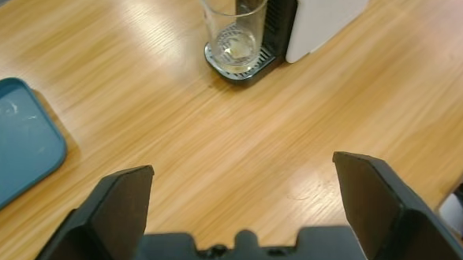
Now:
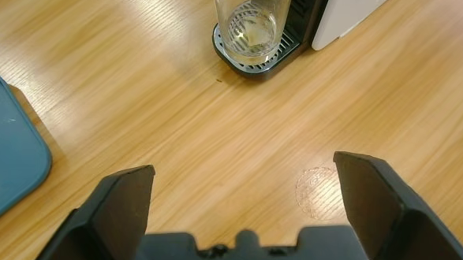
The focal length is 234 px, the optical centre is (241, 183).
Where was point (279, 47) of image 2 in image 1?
[259, 60]
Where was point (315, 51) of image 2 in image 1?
[289, 64]
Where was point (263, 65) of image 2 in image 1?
[245, 74]
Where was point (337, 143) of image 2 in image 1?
[309, 137]
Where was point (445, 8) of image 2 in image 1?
[401, 27]
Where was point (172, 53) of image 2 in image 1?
[171, 64]
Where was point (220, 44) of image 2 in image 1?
[210, 57]
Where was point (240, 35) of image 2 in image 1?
[227, 50]
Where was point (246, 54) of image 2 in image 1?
[231, 64]
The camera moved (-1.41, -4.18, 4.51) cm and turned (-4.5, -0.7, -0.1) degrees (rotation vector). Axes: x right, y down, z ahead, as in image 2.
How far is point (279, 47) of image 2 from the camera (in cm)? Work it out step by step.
In image 1: (259, 60)
Lens distortion: small
Without the rotation = (259, 60) rotated by (4.5, 0.7, 0.1) degrees = (263, 35)
Shift in x = 263 - 279 = -16 px
Pixels from centre = 263 - 241 = 22 px
Depth = (focal length * move right - pixels from centre * move ahead) / shift = (234 * (-1.41) - 22 * 4.51) / (-16) = (-329.94 - 99.22) / (-16) = -429.16 / (-16) = 26.8 cm
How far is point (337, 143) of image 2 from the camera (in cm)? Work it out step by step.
In image 1: (309, 137)
Lens distortion: small
Without the rotation = (309, 137) rotated by (4.5, 0.7, 0.1) degrees = (314, 117)
Shift in y = 117 - 143 = -26 px
Pixels from centre = 117 - 183 = -66 px
Depth = (focal length * move down - pixels from centre * move ahead) / shift = (234 * (-4.18) - (-66) * 4.51) / (-26) = (-978.12 - (-297.66)) / (-26) = -680.46 / (-26) = 26.2 cm
